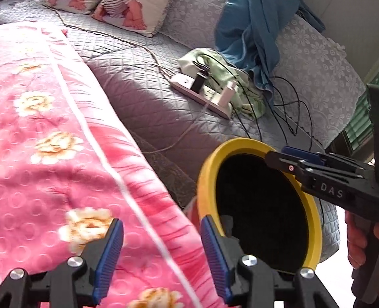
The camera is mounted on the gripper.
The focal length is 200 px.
Question: Guess how far the pink quilt at (83, 159) is from the lens. Reply in plain English.
Answer: The pink quilt at (83, 159) sits about 6.7 inches away.

Question: I'd like to know the distance between pixel (54, 87) and the pink quilt at (83, 159). Reply in plain English.
Answer: The distance is about 5.0 inches.

Question: What's the as-the-crow-flies distance from pixel (20, 154) to pixel (209, 169)? Reply in plain English.
Answer: 8.9 inches or so.

Question: Estimate the camera's range to pixel (54, 87). Reply in plain English.
Answer: Somewhere near 8.3 inches.

